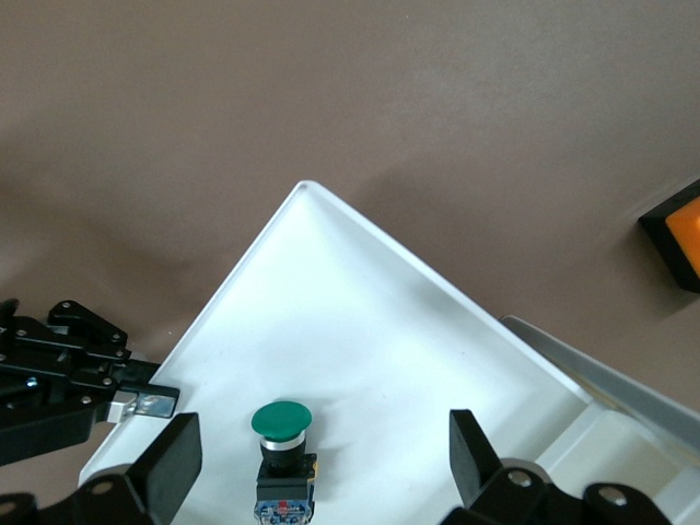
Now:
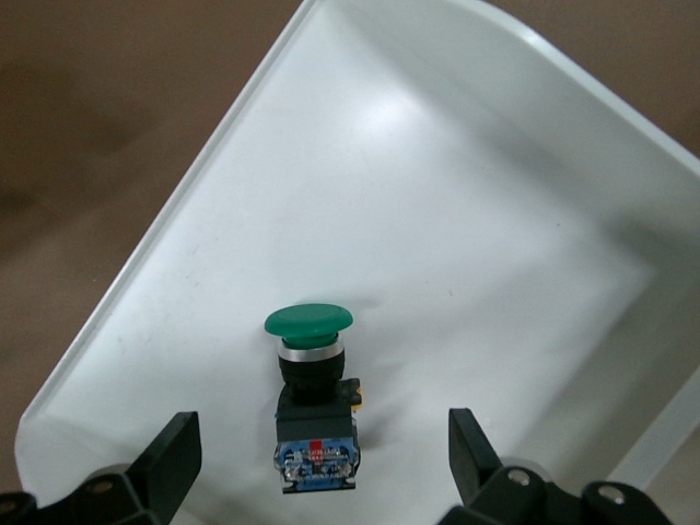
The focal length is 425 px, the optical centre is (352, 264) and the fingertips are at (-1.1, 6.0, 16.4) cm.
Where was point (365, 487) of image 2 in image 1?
out of view
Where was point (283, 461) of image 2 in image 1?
[260, 513]
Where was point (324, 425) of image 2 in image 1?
[289, 490]
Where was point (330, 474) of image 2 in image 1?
[292, 523]
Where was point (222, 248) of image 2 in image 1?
[224, 360]
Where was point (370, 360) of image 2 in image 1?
[324, 441]
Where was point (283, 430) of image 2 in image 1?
[261, 493]
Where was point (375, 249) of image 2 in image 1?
[331, 365]
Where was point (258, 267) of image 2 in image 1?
[249, 374]
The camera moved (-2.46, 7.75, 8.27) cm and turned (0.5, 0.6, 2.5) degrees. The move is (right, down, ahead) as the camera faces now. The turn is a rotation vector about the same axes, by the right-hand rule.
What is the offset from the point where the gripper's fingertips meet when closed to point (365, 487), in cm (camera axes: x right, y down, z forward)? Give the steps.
Match in image 1: out of view, so can't triangulate
Estimated depth ≈ 21.1 cm
Right of the camera = (x - centre x) · depth / focal length = (365 - 352) · 21.1 / 425 = 0.6 cm
Down from the camera = (y - centre y) · depth / focal length = (487 - 264) · 21.1 / 425 = 11.1 cm
From the fingertips = (right, down, depth) - fingertips = (0.6, 11.1, 21.1) - (-1.1, 6.0, 16.4) = (1.7, 5.1, 4.7) cm
Between the fingers? no
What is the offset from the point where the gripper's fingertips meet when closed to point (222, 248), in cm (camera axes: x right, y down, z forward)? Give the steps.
Match in image 1: (224, 360)
Lens distortion: small
With the camera's turn undone = (224, 360) rotated by (-0.5, -0.6, -2.5) degrees = (223, 370)
Disparity in y = 370 - 248 = 122 px
Pixels from centre = 370 - 264 = 106 px
Depth = (focal length · move down - pixels from centre · move ahead) / disparity = (425 · 7.75 - 106 · 8.27) / 122 = (3293.75 - 876.62) / 122 = 2417.13 / 122 = 19.8 cm
Right of the camera = (x - centre x) · depth / focal length = (222 - 352) · 19.8 / 425 = -6.1 cm
Down from the camera = (y - centre y) · depth / focal length = (248 - 264) · 19.8 / 425 = -0.7 cm
From the fingertips = (right, down, depth) - fingertips = (-6.1, -0.7, 19.8) - (-1.1, 6.0, 16.4) = (-5.0, -6.7, 3.4) cm
Between the fingers? no
